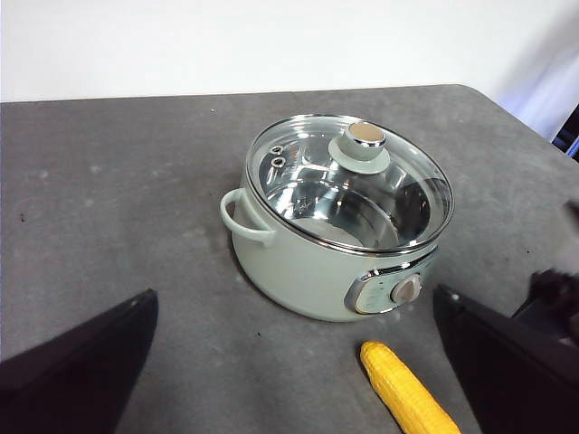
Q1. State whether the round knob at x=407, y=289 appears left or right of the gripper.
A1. Right.

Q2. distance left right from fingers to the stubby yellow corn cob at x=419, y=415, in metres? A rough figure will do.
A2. Right 0.11 m.

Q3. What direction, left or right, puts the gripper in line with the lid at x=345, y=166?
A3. Right.

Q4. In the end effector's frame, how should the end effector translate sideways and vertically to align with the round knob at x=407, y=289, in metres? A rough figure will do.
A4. Right 0.12 m, then down 0.15 m.

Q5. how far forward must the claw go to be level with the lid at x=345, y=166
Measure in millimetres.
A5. 307 mm.

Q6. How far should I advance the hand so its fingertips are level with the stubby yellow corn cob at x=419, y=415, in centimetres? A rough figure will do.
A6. 18 cm.

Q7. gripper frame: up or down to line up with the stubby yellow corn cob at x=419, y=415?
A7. Down.

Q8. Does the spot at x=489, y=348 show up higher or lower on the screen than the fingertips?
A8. Lower.

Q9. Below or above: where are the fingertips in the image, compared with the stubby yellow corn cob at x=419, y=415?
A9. Above.

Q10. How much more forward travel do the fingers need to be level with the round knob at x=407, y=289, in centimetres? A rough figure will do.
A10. 26 cm.

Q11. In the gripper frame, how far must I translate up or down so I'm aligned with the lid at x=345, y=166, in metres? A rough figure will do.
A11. Down 0.03 m.

